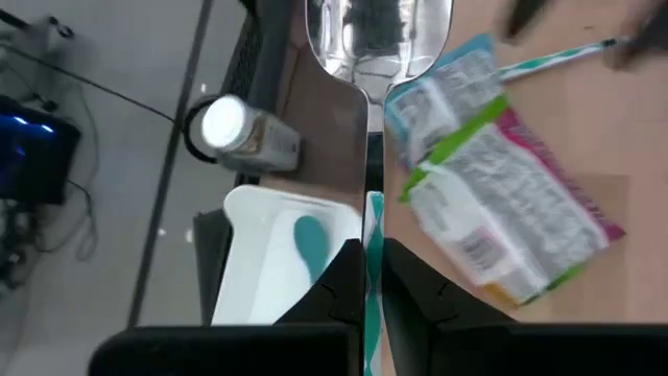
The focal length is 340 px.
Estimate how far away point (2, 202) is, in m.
2.08
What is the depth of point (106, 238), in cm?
176.3
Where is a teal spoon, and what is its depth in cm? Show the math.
Position in the image: (311, 236)
Edge pixels: (300, 252), (328, 241)
Span in pixels = √((328 - 300)² + (252 - 241)²) = 30 px
Physical span ≈ 3.2 cm
Depth = focal length × physical span / span in pixels = 340 × 3.2 / 30 = 36.3 cm
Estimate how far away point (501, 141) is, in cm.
25.1
